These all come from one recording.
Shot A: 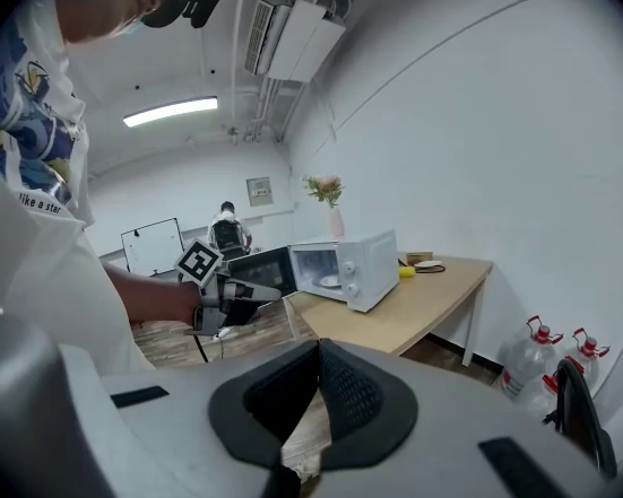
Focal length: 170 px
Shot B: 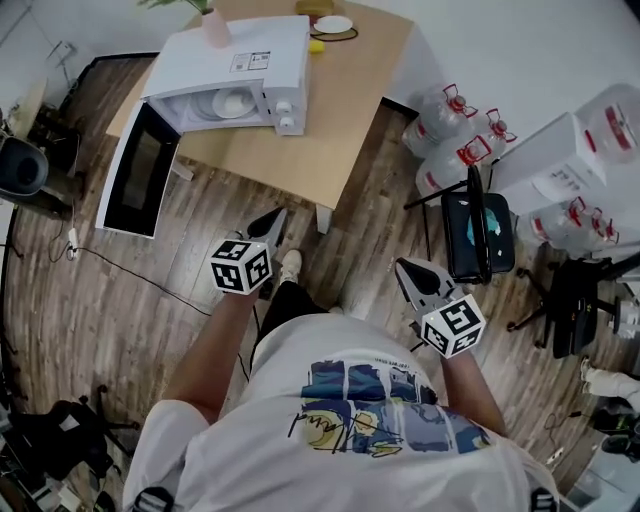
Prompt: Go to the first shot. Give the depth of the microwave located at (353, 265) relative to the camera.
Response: 0.511 m

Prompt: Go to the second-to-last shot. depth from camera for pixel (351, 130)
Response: 1.531 m

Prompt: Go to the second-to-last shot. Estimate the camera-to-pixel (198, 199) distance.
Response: 2.803 m

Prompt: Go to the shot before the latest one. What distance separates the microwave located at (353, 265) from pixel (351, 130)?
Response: 1.651 m

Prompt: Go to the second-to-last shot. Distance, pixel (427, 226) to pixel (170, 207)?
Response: 3.773 m

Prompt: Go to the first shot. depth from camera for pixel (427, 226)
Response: 1.017 m

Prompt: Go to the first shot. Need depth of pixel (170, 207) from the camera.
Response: 2.603 m

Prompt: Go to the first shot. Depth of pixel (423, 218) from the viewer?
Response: 1.041 m

